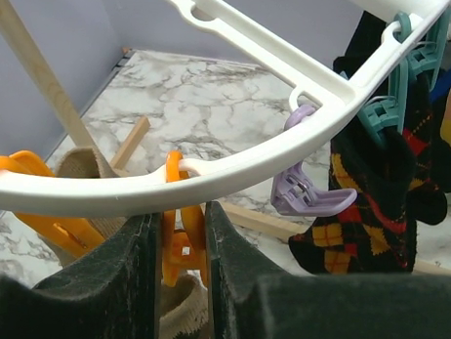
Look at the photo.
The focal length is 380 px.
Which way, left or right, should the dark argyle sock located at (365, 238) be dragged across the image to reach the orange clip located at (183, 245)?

Left

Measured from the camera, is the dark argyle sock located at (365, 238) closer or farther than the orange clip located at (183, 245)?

Farther

